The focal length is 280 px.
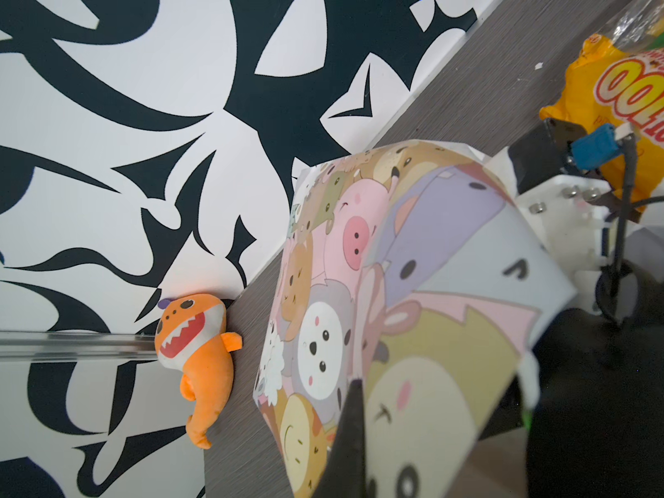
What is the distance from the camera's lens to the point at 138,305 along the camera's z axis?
21.92 inches

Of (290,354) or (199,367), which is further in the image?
(199,367)

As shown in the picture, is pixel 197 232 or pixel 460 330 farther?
pixel 197 232

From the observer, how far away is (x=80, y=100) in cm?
31.8

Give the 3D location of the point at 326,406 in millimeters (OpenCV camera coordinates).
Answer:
(-2, 75, 146)

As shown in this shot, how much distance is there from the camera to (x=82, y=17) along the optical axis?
27.4cm

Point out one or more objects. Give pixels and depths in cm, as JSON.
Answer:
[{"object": "paper bag", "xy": [388, 280], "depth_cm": 8.0}]

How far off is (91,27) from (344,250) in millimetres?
317

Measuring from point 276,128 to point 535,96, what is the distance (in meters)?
0.312

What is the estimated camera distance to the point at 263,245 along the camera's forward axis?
53.7 centimetres

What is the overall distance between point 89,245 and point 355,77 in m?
0.432

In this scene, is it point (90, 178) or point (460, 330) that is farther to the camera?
point (90, 178)

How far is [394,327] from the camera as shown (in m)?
0.073

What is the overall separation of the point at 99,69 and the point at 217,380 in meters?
0.412

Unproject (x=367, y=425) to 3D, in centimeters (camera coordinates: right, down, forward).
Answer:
(0.9, 4.1, 7.1)

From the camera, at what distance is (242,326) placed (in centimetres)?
53.3

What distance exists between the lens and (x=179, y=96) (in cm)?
33.7

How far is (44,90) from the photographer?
0.305 m
